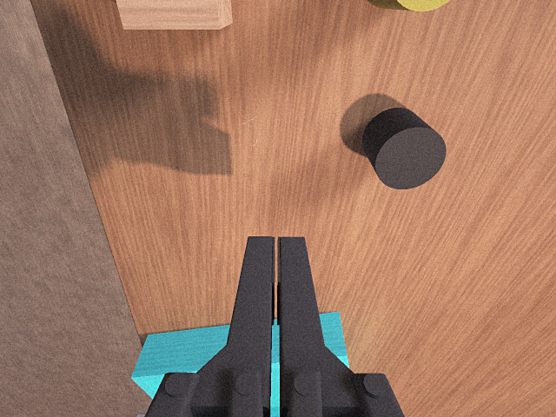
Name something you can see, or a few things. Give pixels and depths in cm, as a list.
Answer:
- cap (403, 148): 13.0 cm

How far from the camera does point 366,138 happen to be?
14.9 cm

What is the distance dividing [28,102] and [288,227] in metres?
1.030

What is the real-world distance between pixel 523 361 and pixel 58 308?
5.691 ft

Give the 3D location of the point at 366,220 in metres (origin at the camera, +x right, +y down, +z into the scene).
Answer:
(0.056, 0.007, 0.188)

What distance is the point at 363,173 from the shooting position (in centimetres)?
16.9

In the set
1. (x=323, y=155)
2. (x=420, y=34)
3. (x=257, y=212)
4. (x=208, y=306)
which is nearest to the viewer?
(x=420, y=34)

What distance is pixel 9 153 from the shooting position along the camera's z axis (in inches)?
37.16

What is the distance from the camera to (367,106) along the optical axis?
14.7 centimetres

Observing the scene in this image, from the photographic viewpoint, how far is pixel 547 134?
15.4 cm

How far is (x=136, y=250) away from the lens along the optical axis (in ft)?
0.673

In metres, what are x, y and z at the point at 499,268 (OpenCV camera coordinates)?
(0.159, 0.043, 0.211)

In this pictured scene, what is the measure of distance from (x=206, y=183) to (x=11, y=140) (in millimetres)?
1100

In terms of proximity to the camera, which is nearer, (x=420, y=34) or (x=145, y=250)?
(x=420, y=34)

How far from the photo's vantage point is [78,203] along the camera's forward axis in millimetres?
1054

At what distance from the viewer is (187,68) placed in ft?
0.452

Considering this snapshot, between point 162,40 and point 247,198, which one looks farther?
point 247,198

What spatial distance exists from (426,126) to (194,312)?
21.5 cm
